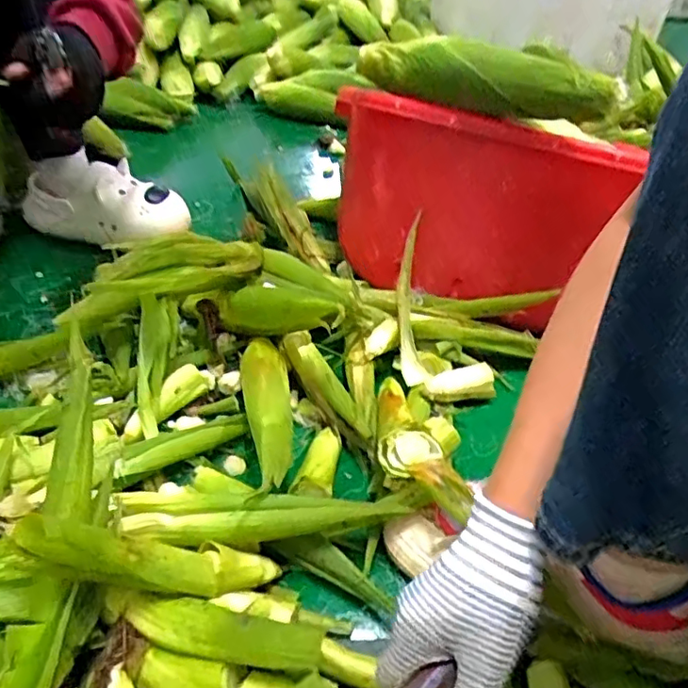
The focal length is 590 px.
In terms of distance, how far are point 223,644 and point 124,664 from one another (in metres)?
0.07

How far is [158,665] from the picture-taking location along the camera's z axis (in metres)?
0.40

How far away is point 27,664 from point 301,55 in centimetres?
140.1

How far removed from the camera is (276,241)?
82.8 centimetres

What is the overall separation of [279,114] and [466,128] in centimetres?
78.4

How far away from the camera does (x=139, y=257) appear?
0.64 m

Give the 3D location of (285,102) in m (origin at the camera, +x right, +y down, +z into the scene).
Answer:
(-0.137, -0.561, 1.361)

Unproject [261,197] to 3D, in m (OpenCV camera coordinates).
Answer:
(-0.128, -0.227, 0.910)

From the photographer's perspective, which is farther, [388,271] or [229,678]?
[388,271]

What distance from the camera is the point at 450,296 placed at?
0.72m

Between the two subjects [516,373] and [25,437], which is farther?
[516,373]

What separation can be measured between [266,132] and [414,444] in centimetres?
90.3

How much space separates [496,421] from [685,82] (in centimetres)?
45.1

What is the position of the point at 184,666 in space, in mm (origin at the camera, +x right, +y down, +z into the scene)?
(-106, 213, 388)

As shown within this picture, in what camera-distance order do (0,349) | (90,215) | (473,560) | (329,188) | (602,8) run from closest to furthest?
(473,560) → (0,349) → (90,215) → (329,188) → (602,8)

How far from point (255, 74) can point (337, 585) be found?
4.013 feet

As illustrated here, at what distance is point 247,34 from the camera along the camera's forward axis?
1545mm

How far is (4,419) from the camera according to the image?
570 mm

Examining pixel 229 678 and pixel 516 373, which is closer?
pixel 229 678

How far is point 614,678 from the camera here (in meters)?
0.41

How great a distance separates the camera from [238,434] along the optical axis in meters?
0.58

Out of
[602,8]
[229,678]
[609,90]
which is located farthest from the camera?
[602,8]

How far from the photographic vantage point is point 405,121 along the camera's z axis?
25.93 inches
